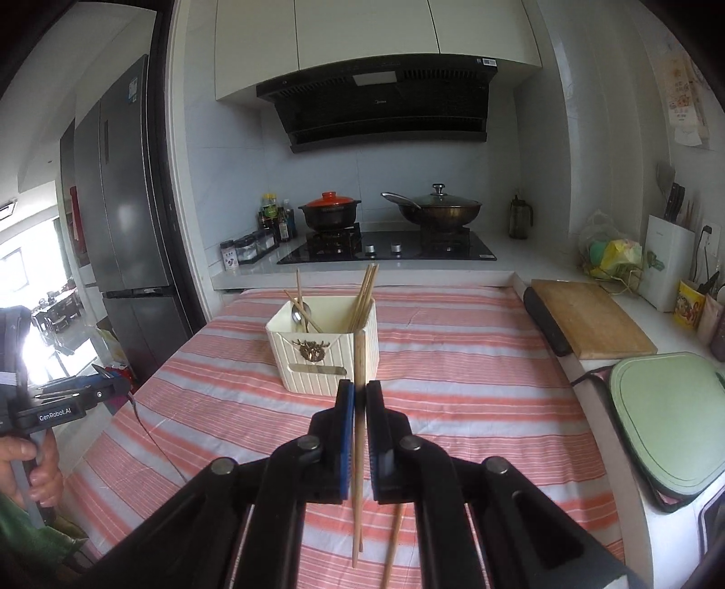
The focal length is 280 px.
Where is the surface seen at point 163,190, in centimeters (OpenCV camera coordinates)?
(-67.7, -42.6, 72.7)

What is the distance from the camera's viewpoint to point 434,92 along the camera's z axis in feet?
2.649

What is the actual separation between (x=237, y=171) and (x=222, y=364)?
915mm

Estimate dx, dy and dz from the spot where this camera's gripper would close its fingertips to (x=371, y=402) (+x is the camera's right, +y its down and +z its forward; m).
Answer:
(0.005, 0.000, -0.019)

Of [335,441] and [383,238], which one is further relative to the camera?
[383,238]

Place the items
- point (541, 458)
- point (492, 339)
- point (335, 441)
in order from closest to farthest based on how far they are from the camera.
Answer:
point (335, 441)
point (541, 458)
point (492, 339)

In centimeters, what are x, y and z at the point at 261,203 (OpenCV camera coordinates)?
(-48.1, -54.9, 125.6)

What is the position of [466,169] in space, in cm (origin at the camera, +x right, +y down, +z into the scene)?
(50.0, -65.9, 108.7)

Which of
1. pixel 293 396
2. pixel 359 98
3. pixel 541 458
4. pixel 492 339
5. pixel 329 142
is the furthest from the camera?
pixel 329 142

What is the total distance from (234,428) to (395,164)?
1215 millimetres

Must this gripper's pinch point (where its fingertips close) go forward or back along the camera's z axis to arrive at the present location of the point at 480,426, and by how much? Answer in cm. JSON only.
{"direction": "forward", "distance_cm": 22.1}

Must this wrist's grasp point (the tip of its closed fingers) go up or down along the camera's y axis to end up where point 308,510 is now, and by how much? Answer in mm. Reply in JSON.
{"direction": "down", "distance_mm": 198}

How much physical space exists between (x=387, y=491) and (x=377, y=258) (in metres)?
0.855

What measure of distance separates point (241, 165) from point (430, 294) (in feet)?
3.286

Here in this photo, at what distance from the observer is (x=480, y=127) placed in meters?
0.908

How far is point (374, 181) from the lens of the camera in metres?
1.208

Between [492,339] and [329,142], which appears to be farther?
[329,142]

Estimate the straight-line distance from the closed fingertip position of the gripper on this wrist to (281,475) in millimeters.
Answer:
68

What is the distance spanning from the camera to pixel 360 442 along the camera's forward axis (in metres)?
0.122

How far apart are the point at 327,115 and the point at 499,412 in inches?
47.07

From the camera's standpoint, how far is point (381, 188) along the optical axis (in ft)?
3.994

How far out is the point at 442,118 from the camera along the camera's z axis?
0.910 m

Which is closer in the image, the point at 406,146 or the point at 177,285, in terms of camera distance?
the point at 177,285

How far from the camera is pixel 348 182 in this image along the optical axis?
4.045 feet

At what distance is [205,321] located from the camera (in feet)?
3.150

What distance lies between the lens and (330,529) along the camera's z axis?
0.244 metres

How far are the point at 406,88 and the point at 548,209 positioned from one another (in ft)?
2.353
